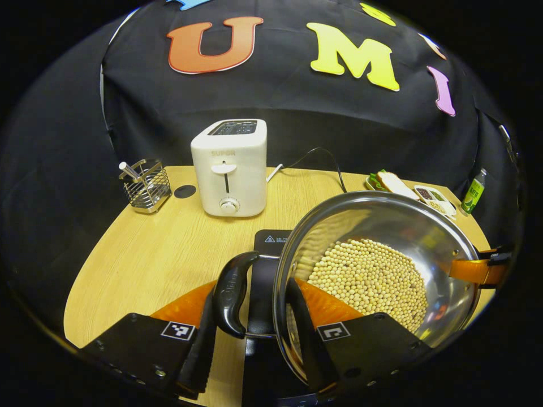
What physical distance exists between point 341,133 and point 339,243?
437 mm

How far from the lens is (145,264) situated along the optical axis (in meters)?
0.21

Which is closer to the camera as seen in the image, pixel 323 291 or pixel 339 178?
pixel 323 291

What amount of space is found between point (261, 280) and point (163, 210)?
0.26 metres

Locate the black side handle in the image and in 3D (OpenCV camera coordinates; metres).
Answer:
(234, 293), at (-0.025, 0.072, 0.110)

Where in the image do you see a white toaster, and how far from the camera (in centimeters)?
(230, 166), 24.3 centimeters

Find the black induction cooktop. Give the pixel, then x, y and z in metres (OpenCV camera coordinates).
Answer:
[270,242], at (-0.001, 0.056, 0.223)

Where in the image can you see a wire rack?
[145, 185]

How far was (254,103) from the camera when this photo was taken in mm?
433

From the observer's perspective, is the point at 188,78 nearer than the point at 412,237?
No

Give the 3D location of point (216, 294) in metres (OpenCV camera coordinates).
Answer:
(-0.038, 0.073, 0.109)

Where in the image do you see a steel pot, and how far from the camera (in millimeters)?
[399,225], 217 millimeters

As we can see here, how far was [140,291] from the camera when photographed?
0.565 feet

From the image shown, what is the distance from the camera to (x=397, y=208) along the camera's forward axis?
0.21 m

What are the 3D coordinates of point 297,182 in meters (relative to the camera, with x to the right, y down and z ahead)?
(0.065, -0.057, 0.437)

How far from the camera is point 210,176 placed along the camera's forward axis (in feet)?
0.83

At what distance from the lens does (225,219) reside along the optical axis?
0.31m

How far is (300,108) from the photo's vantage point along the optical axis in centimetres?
45.1

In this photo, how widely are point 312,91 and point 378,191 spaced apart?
409mm

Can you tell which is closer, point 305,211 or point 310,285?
point 310,285

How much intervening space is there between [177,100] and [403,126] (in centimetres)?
75.6

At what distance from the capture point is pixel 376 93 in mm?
410
